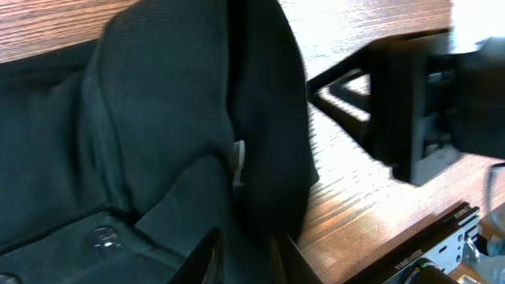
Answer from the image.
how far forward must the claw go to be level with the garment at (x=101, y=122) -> about 7.7 centimeters
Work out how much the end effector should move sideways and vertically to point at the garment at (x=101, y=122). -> 8.0 centimeters left, then 0.8 centimeters up
